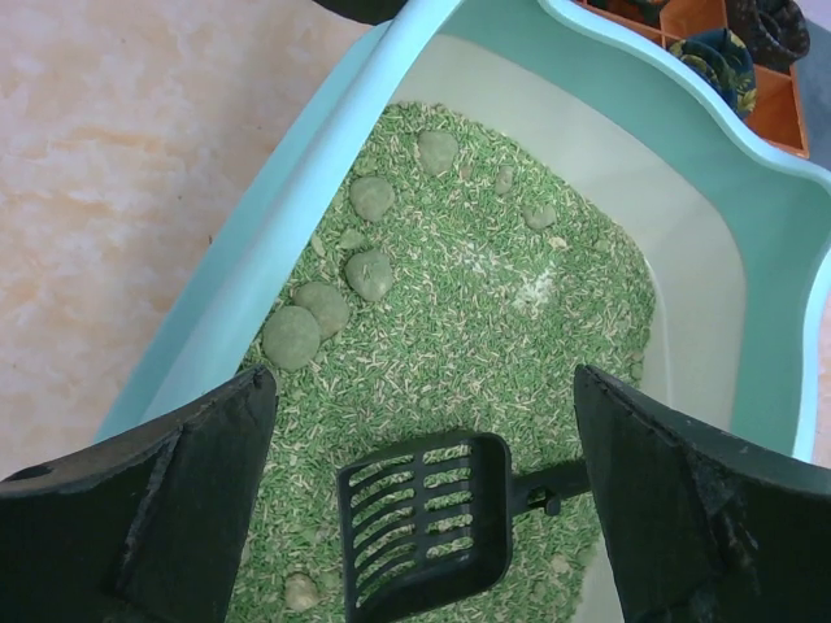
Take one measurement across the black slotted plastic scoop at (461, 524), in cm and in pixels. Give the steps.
Real size ≈ 10.0 cm
Edges: (441, 433), (476, 593)
Apparent size = √((476 - 441)² + (593 - 433)²) = 164 px
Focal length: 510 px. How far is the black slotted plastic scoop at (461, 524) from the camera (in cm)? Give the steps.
Distance = focal length · real size / apparent size = 510 · 10.0 / 164 = 31.1 cm
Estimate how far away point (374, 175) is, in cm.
35.1
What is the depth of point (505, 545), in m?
0.315
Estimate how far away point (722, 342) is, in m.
0.357
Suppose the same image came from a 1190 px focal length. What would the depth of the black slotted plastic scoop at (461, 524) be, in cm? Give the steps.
Distance = focal length · real size / apparent size = 1190 · 10.0 / 164 = 72.6 cm
